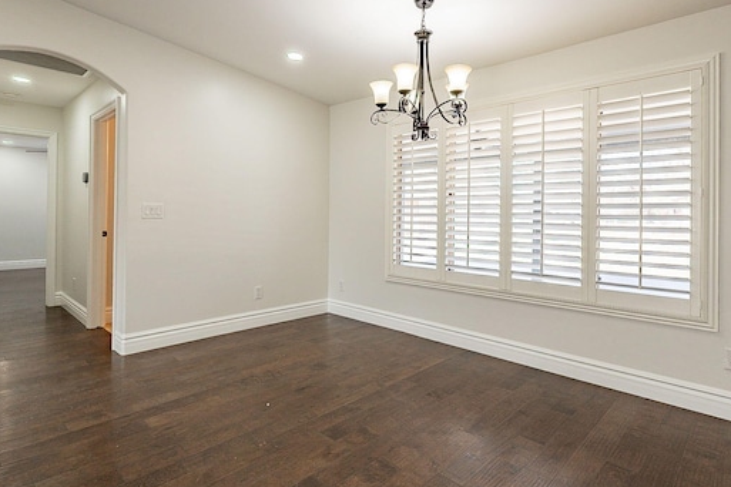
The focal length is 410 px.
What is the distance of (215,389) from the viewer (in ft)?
9.43

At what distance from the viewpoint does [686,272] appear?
2.79m

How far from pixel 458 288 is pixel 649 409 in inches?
65.2

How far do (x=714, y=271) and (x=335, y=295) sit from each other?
364 centimetres

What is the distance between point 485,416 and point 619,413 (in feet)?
2.93

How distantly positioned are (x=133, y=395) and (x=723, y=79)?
4354 mm

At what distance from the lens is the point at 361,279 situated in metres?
4.84

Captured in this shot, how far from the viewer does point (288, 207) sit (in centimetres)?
468

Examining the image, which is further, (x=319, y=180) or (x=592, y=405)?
(x=319, y=180)

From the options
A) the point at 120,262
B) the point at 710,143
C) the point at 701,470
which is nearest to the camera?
the point at 701,470

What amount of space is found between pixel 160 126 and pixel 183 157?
32 cm

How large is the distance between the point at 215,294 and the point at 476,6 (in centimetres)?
334

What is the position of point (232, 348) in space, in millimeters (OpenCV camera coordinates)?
(-1216, 948, 3740)

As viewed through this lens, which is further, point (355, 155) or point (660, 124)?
point (355, 155)

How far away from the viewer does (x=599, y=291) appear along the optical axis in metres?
3.13

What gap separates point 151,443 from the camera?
2173 millimetres

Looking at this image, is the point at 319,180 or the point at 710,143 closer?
the point at 710,143

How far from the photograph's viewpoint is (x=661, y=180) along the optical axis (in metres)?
2.82

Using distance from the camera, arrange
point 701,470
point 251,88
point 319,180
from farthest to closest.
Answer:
point 319,180 > point 251,88 > point 701,470

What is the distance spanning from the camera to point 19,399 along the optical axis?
8.55 feet

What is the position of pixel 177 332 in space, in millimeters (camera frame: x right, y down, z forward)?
(-1740, 814, 3760)

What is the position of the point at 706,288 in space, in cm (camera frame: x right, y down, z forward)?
(220, 28, 272)

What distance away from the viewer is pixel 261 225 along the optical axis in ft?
14.5
